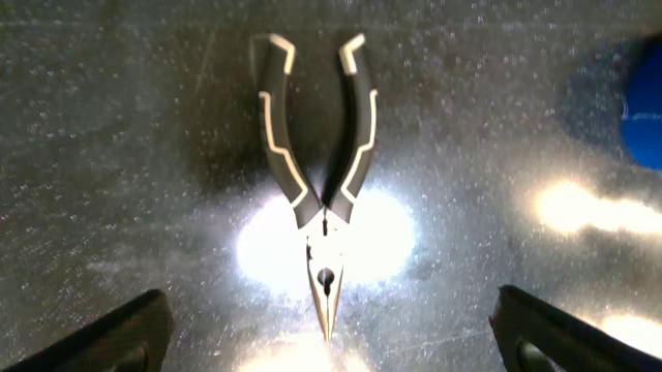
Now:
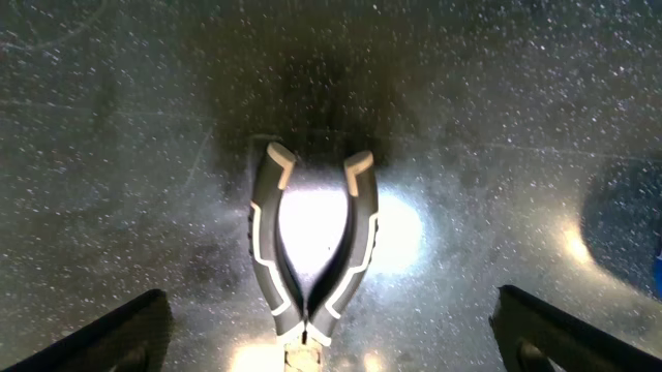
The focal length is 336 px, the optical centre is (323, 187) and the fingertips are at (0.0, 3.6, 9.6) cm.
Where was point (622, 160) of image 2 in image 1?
[576, 28]
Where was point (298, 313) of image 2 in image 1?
[316, 201]
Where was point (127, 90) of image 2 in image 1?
[130, 1]
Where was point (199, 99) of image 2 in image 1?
[198, 5]
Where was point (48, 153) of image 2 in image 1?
[58, 73]
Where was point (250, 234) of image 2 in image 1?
[263, 124]
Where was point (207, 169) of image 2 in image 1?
[214, 75]
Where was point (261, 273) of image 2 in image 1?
[277, 163]
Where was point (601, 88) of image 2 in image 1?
out of view
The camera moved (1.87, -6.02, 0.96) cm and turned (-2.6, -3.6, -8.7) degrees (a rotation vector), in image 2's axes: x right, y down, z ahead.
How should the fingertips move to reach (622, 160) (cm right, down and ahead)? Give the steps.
Same point in image 1: (576, 28)
Lens distortion: small
With the camera's turn undone = (576, 28) rotated by (2.6, 3.6, 8.7) degrees = (641, 45)
Disparity in y = 45 − 160 = -115 px
Pixels from centre = 45 − 187 = -142 px
Depth = (focal length × move down − pixels from centre × move ahead) / disparity = (336 × (-6.02) − (-142) × 0.96) / (-115) = (-2022.72 − (-136.32)) / (-115) = -1886.4 / (-115) = 16.4 cm
Right of the camera = (x − centre x) × depth / focal length = (622 − 323) × 16.4 / 336 = 14.6 cm
Down from the camera = (y − centre y) × depth / focal length = (160 − 187) × 16.4 / 336 = -1.3 cm
Offset = (right, down, depth) − fingertips = (14.6, -1.3, 16.4) − (0.0, 3.6, 9.6) = (14.6, -4.9, 6.8) cm
Is that point where the fingertips would close? no
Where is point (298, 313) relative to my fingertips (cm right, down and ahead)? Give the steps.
Same point in image 1: (316, 201)
Lens distortion: small
With the camera's turn undone = (316, 201) rotated by (2.6, 3.6, 8.7) degrees = (336, 186)
Disparity in y = 186 − 313 = -127 px
Pixels from centre = 186 − 187 = -1 px
Depth = (focal length × move down − pixels from centre × move ahead) / disparity = (336 × (-6.02) − (-1) × 0.96) / (-127) = (-2022.72 − (-0.96)) / (-127) = -2021.76 / (-127) = 15.9 cm
Right of the camera = (x − centre x) × depth / focal length = (298 − 323) × 15.9 / 336 = -1.2 cm
Down from the camera = (y − centre y) × depth / focal length = (313 − 187) × 15.9 / 336 = 6.0 cm
Offset = (right, down, depth) − fingertips = (-1.2, 6.0, 15.9) − (0.0, 3.6, 9.6) = (-1.2, 2.4, 6.3) cm
Is that point where the fingertips would close? no
